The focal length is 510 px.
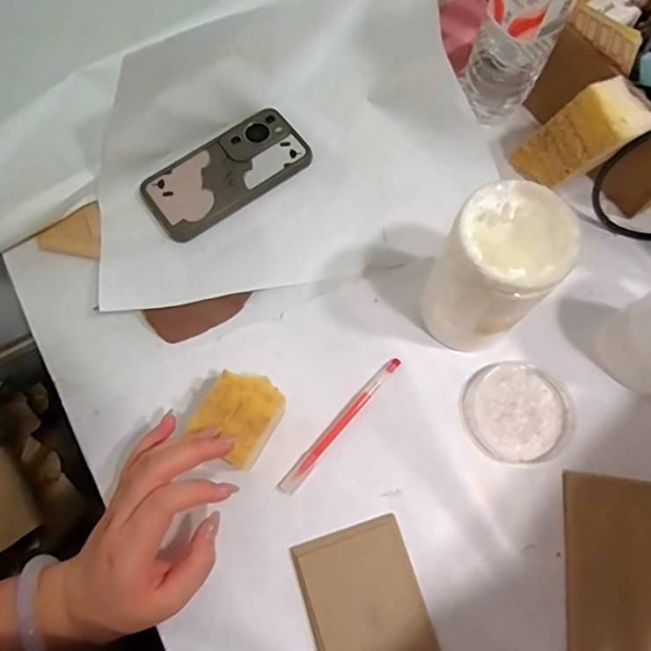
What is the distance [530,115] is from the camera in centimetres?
53.6

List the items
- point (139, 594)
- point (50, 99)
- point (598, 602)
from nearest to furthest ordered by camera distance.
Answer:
point (139, 594) → point (598, 602) → point (50, 99)

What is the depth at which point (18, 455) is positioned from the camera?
722mm

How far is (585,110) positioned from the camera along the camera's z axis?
42.2 cm

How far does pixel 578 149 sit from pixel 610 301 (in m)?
0.139

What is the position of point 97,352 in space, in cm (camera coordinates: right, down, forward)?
(-20.3, 2.4, 45.1)

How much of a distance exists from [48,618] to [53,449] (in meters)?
0.461

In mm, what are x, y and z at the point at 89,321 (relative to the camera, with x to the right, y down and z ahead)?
(-213, -4, 457)

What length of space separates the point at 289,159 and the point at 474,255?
0.249 m

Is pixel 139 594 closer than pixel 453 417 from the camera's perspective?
Yes

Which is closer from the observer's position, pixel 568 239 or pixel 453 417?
pixel 568 239

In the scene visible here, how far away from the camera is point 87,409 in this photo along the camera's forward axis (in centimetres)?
43.2

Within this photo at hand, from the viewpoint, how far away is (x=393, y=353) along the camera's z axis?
1.439 feet

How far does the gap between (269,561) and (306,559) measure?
0.029 m

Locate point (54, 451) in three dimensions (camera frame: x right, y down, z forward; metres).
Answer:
(-0.399, 0.186, 0.747)

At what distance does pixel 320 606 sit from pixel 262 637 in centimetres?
4.8

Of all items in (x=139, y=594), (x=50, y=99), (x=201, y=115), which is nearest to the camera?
(x=139, y=594)

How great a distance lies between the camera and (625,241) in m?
0.484

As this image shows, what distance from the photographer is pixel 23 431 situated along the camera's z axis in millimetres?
733

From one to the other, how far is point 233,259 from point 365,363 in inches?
6.19

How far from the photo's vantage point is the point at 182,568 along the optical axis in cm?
34.5

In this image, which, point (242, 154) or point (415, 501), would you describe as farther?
point (242, 154)

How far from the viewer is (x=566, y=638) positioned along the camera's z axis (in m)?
0.375
